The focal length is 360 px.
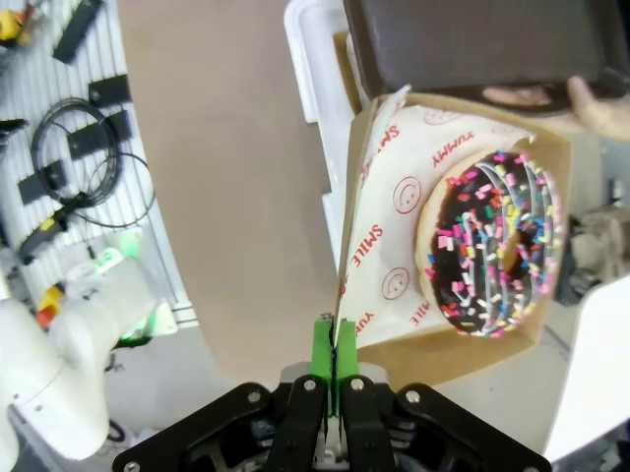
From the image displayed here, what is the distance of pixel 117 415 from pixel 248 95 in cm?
214.4

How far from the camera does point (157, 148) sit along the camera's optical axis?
1.545ft

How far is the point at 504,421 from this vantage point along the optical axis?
1.89 m

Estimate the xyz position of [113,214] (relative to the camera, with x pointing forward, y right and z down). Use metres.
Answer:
(0.644, -0.410, -0.060)

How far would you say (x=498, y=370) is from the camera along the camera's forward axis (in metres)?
1.74

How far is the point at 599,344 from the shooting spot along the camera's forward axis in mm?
649

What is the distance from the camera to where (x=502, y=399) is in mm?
1818

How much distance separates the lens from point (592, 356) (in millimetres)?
659

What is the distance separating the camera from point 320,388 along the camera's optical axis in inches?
4.06

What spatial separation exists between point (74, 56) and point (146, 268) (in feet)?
1.57

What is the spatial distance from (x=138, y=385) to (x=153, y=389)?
9.1 cm

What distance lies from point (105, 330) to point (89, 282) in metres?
0.11

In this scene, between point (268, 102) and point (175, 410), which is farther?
point (175, 410)

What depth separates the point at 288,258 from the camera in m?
0.53

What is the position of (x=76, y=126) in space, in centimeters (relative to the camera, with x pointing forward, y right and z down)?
(57.5, -48.1, -23.7)

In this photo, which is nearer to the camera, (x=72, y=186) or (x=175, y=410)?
(x=72, y=186)

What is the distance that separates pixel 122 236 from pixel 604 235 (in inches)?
60.14

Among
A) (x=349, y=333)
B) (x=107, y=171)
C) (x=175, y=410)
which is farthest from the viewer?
(x=175, y=410)

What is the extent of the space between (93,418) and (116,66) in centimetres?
61.6

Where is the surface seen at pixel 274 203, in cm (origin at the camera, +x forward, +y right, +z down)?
(50.1, -5.9, -5.8)

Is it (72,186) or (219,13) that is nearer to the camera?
(219,13)

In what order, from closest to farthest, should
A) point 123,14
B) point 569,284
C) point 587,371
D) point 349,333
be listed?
point 349,333, point 123,14, point 587,371, point 569,284

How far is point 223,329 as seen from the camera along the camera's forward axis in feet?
1.84
